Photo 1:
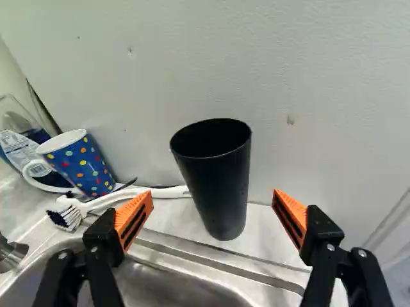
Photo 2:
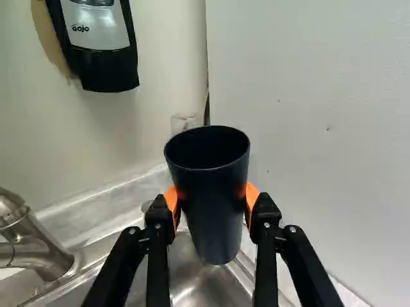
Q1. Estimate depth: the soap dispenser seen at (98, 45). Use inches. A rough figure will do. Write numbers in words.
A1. Nine inches

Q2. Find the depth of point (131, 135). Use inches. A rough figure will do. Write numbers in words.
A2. Fifteen inches

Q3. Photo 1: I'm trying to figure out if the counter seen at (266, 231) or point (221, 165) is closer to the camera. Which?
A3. Point (221, 165)

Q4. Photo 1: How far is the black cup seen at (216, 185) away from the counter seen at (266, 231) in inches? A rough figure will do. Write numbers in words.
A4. Six inches

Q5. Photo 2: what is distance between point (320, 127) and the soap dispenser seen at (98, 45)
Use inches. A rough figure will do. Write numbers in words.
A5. Fourteen inches

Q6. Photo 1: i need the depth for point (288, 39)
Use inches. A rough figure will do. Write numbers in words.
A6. Six inches

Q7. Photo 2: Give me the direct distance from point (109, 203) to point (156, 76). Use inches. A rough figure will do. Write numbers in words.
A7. Thirteen inches

